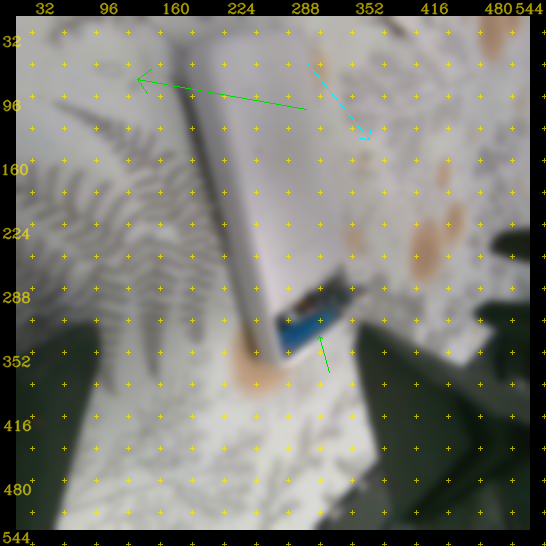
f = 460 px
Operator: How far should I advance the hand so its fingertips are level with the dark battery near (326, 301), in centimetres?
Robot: roughly 4.1 cm
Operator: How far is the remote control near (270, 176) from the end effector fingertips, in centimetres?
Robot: roughly 6.4 cm
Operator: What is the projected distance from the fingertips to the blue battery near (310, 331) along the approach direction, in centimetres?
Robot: roughly 3.4 cm
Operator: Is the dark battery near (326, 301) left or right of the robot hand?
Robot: right
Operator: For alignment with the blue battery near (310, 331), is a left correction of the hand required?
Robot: nope
